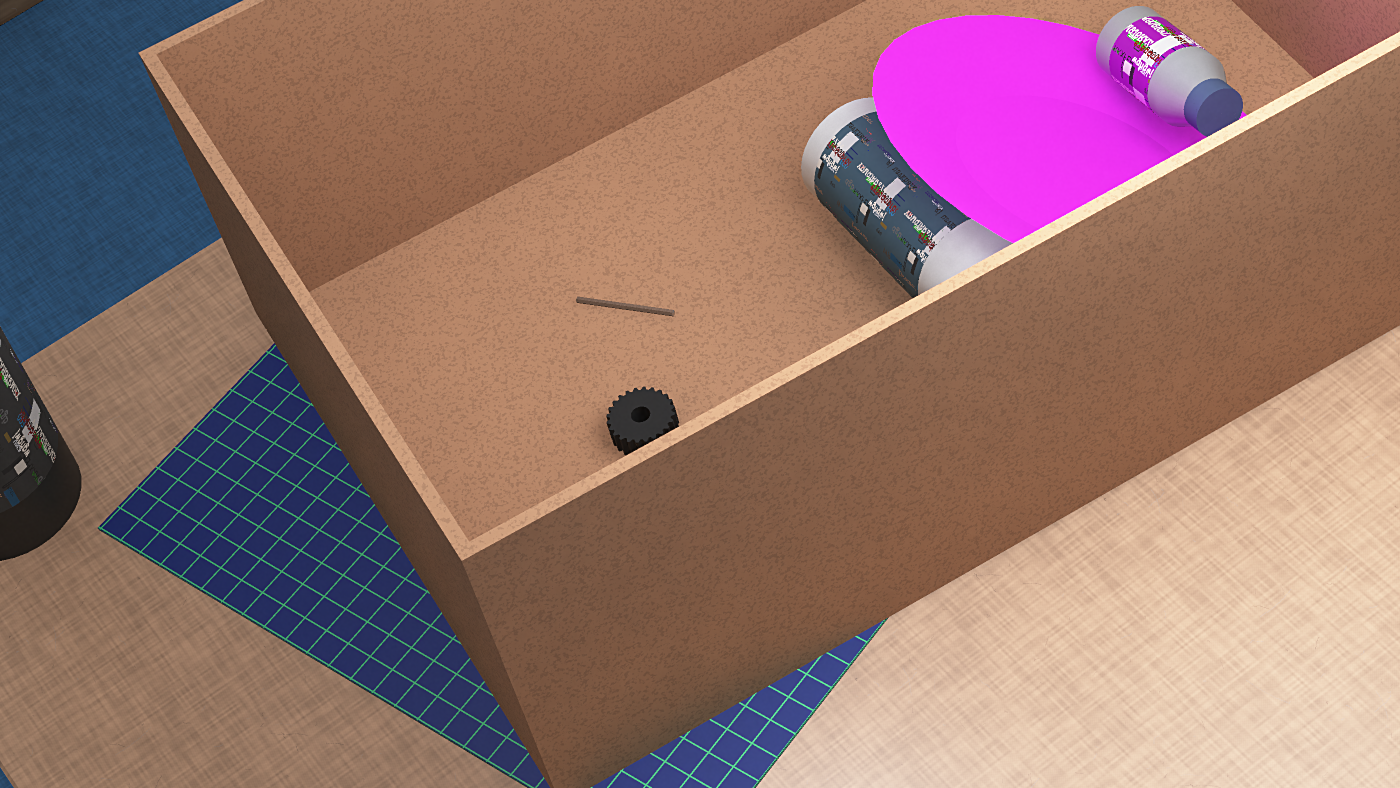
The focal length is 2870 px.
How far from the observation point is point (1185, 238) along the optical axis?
1.40 metres

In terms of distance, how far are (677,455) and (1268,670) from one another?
1.114 feet

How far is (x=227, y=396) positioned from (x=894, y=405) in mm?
467

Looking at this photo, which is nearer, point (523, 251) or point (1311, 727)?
point (1311, 727)

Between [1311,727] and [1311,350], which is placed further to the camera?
[1311,350]

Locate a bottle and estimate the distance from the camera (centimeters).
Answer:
(1167, 71), 158.8 centimeters

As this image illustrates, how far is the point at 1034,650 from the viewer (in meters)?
1.47

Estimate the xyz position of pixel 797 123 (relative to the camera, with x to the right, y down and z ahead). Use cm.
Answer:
(5.8, -16.2, 171.2)

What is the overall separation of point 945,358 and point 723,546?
0.14m

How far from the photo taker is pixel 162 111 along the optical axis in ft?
9.41

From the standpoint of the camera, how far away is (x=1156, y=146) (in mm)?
1633

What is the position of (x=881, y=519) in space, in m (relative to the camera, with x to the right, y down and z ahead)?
(0.090, 0.062, 1.428)

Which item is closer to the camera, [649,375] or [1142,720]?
[1142,720]

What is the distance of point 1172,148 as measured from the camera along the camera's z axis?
64.34 inches

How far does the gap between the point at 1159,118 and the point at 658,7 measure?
0.979ft

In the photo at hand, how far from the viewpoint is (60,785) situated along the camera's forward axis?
1.51 meters

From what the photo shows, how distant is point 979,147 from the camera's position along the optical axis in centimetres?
157.8

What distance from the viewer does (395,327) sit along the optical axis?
5.465 feet
